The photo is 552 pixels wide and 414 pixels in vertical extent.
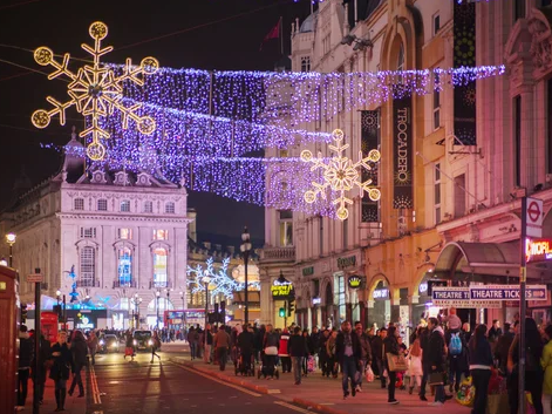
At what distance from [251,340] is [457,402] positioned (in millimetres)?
15978

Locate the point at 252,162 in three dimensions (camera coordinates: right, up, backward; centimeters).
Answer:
(-117, 222, -5506)

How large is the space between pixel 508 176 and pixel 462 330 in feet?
26.0

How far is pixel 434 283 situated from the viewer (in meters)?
34.3

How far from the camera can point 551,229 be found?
26835mm

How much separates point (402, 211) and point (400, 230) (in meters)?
0.97

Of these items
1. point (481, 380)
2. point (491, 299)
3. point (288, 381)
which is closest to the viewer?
point (481, 380)

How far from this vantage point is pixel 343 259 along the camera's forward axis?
2194 inches

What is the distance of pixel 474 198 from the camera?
3614cm

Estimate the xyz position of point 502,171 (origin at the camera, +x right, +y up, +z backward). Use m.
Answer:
(6.86, 1.07, -33.41)

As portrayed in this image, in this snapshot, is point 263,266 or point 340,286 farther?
point 263,266

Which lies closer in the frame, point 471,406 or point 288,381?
point 471,406

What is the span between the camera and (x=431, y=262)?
4122cm

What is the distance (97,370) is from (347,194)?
1474 cm

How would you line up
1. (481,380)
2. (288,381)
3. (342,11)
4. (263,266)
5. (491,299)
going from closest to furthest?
1. (481,380)
2. (491,299)
3. (288,381)
4. (342,11)
5. (263,266)

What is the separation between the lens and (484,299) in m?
23.4

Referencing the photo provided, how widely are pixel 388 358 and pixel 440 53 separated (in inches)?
747

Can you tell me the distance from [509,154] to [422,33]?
37.3 feet

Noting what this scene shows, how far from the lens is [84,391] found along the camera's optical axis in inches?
1283

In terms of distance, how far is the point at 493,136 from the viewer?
34.2 m

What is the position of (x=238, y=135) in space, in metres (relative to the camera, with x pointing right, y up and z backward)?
(-1.52, 2.91, -45.00)

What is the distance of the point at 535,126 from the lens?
3153 cm
